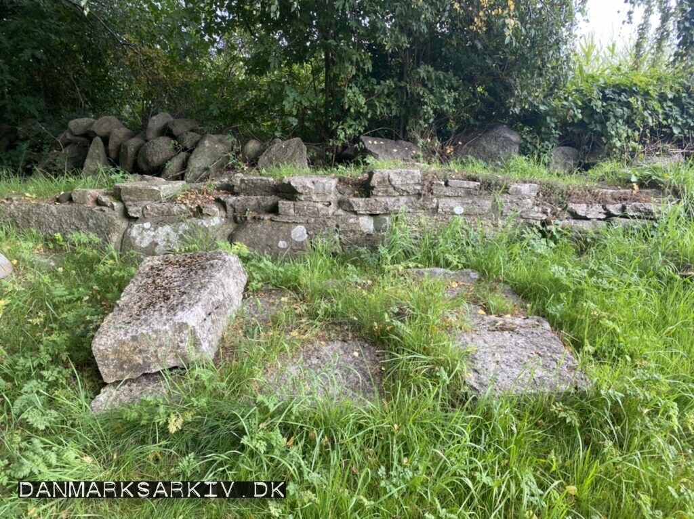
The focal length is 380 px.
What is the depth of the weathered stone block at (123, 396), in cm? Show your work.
Edges: (91, 402), (167, 383)
Actual size ≈ 39.3 cm
Size in pixels = sqrt((167 - 91)^2 + (402 - 383)^2) = 78 px
Depth = focal length * actual size / size in pixels = 380 * 39.3 / 78 = 191.5 cm
